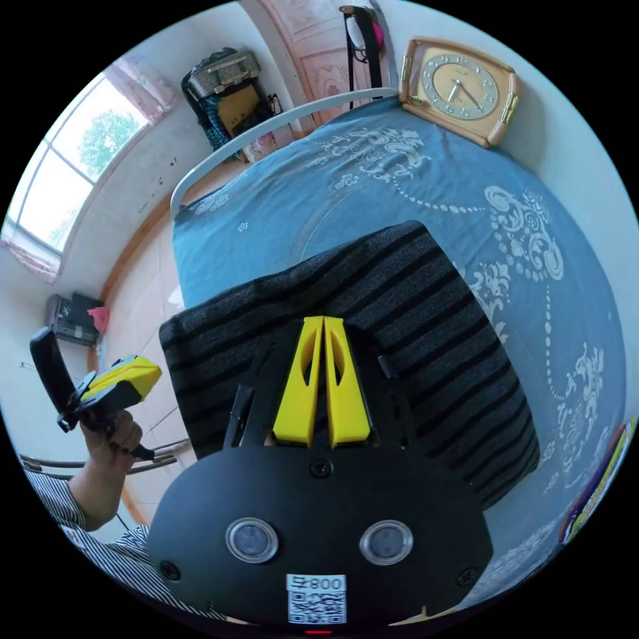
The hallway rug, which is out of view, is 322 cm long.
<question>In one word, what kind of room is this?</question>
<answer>Bedroom</answer>
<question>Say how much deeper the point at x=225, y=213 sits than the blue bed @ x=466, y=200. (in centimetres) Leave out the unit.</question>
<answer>12.8</answer>
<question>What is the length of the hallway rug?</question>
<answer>322 cm</answer>
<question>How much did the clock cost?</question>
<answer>The photo can't tell us what the clock cost.</answer>
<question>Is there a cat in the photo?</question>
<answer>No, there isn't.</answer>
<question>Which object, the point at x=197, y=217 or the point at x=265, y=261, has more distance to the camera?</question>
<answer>point at x=197, y=217</answer>
